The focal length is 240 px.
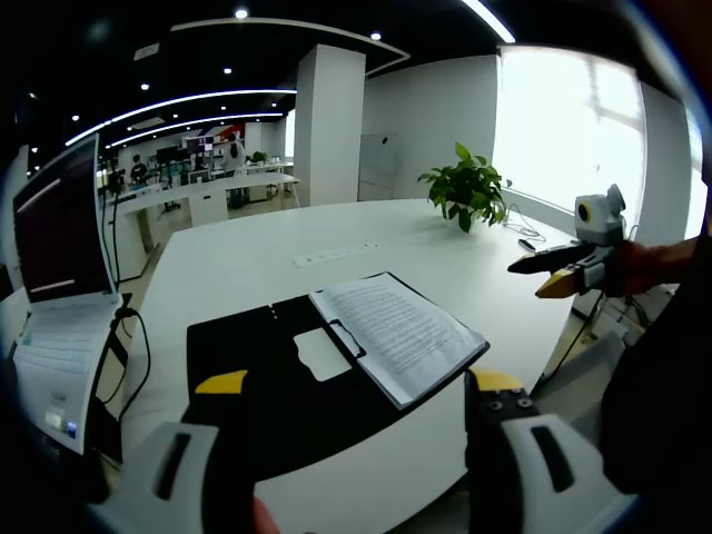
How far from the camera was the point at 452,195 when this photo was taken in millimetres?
886

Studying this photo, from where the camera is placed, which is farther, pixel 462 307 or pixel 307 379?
pixel 462 307

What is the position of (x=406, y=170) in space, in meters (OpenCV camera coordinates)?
(0.663, -1.343, 3.023)

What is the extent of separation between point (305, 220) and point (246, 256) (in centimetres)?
38.3

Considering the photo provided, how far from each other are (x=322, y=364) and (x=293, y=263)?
354 mm

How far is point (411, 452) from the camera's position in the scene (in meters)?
0.21

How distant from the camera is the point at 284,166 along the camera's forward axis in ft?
15.46

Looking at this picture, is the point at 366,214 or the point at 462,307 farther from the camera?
the point at 366,214

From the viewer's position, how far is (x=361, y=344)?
36.9cm

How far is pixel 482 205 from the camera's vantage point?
0.79 m

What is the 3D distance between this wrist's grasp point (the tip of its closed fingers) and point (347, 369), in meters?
0.23

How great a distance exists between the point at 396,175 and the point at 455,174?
2485mm

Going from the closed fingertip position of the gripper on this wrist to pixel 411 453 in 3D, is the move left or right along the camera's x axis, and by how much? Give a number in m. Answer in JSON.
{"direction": "right", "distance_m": 0.059}

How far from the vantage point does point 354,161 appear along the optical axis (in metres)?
2.95

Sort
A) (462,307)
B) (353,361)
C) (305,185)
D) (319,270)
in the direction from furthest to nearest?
(305,185), (319,270), (462,307), (353,361)

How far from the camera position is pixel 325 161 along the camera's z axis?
8.958 feet

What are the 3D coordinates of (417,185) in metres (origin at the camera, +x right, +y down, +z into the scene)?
(0.790, -1.104, 2.950)

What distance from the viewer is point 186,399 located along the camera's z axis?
0.23 m

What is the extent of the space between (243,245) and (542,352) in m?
0.88

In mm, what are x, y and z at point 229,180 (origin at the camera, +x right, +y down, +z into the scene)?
(-1550, -1040, 2373)

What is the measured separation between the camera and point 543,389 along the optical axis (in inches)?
10.56

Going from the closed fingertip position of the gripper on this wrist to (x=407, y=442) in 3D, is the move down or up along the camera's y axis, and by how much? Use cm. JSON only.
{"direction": "down", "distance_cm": 15.6}

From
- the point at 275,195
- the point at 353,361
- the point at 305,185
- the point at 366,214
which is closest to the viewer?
the point at 353,361

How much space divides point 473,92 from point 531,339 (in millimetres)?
2836

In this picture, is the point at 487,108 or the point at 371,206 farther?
the point at 487,108

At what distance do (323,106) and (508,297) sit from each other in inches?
112.96

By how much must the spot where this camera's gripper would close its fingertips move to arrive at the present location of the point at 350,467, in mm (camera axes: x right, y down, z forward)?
(-12, 169, 79)
